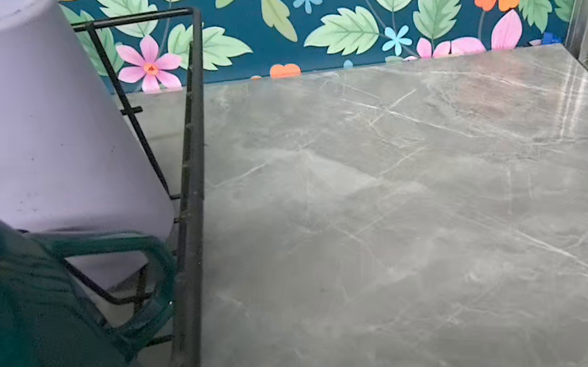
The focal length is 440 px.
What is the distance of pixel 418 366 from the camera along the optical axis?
0.22 m

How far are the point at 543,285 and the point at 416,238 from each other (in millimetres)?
81

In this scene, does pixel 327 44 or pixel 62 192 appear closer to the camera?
pixel 62 192

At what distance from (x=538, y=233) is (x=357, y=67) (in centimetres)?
28.2

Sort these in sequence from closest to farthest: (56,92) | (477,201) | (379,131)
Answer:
(56,92), (477,201), (379,131)

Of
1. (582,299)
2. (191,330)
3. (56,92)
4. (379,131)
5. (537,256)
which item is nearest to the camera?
(191,330)

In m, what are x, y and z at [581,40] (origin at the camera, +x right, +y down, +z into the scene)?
(0.322, -0.151, 0.422)

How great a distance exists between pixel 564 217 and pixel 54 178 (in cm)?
27.6

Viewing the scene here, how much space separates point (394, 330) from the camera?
23.6 cm

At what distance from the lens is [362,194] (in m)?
0.31

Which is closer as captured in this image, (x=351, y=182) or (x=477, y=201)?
(x=477, y=201)

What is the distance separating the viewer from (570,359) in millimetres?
202

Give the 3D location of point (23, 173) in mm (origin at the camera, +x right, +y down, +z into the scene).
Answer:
(-94, -5, 189)

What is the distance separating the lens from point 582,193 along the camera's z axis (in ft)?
0.89

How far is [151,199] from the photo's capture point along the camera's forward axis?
23.6 cm

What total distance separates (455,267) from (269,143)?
0.603ft

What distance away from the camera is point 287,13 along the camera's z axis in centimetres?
44.7

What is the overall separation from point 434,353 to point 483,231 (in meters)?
0.09

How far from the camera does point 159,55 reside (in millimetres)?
482

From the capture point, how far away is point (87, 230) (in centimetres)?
21.1

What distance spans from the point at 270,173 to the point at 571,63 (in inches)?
12.48

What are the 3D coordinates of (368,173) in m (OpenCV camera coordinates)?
(0.059, -0.007, 0.325)

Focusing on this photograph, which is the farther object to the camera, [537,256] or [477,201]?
[477,201]
